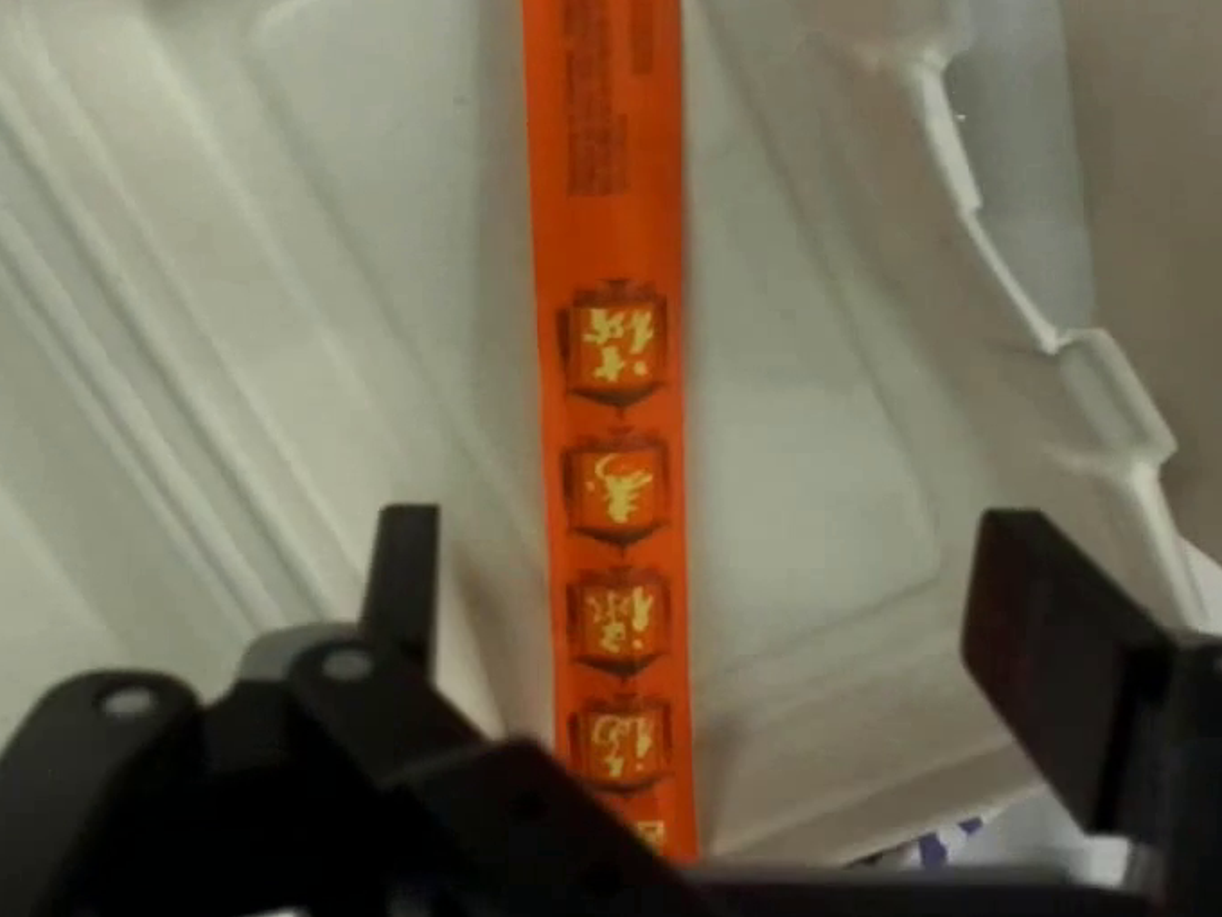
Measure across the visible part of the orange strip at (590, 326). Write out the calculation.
True span: about 2.7 cm
Opposite edges: (536, 328), (683, 325)
Span in the image = sqrt((683 - 536)^2 + (328 - 325)^2) = 147 px
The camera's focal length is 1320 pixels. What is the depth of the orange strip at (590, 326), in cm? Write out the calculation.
Distance from the camera = focal length * true span / span in the image = 1320 * 2.7 / 147 = 24.2 cm
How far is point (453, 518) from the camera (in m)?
0.260
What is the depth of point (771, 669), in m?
0.283
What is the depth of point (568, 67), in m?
0.227
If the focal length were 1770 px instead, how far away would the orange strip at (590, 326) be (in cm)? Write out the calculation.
Distance from the camera = focal length * true span / span in the image = 1770 * 2.7 / 147 = 32.5 cm
